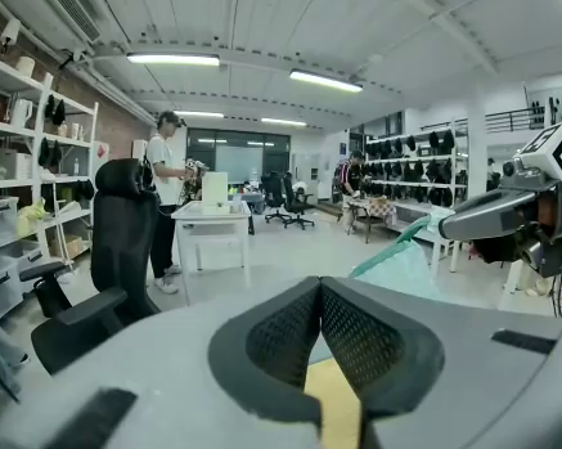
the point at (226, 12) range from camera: 144 centimeters
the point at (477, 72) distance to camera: 145 centimeters
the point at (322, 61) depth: 237 centimeters
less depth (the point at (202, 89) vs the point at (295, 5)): the point at (295, 5)
